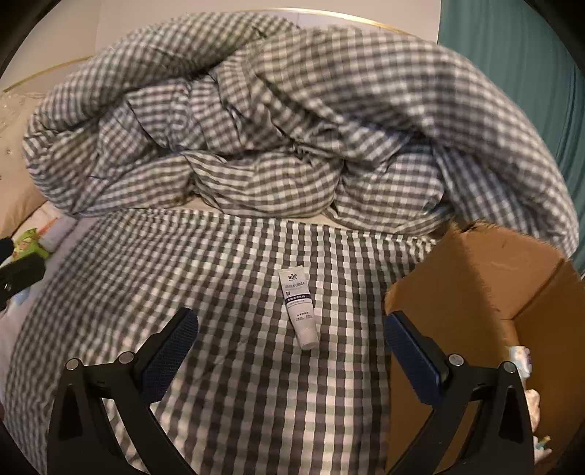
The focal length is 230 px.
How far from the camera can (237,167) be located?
35.1 cm

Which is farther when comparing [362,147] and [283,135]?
[283,135]

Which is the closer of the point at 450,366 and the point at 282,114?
the point at 450,366

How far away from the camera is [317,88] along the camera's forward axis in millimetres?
246

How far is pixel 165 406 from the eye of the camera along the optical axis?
0.148 m

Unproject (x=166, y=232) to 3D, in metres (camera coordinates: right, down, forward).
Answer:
(-0.209, -0.022, 0.334)

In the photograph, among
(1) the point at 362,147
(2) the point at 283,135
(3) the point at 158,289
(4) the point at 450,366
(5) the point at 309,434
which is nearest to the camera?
(4) the point at 450,366

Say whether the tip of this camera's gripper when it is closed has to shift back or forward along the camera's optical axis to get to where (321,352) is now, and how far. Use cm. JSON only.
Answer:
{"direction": "forward", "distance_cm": 8.4}

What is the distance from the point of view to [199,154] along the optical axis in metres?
0.335

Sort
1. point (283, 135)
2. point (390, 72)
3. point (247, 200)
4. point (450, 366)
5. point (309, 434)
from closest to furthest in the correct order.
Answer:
point (450, 366) → point (309, 434) → point (390, 72) → point (283, 135) → point (247, 200)

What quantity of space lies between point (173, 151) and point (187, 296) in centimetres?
28.2

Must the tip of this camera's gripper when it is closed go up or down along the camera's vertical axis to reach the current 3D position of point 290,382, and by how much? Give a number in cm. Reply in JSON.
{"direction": "down", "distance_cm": 9.4}

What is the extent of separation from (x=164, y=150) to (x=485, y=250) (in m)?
0.526

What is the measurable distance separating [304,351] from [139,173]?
393 mm

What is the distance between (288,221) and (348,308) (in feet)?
0.540

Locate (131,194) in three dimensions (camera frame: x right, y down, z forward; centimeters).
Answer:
(-29.6, -9.2, 33.1)

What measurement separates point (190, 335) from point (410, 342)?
0.340ft

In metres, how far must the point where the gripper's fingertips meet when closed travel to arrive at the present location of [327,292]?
0.147

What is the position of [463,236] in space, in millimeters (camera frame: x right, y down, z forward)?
(134, -7, 140)

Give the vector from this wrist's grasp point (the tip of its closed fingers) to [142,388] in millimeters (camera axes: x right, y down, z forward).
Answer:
(-53, 13, -76)

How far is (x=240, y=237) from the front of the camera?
1.069ft

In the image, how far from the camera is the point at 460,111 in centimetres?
18.2

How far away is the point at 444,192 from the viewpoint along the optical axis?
283 millimetres

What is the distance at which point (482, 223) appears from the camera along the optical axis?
0.492 feet

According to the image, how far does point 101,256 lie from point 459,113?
1.837 feet

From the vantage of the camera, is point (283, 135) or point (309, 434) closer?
point (309, 434)

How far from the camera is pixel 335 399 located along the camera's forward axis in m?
0.176
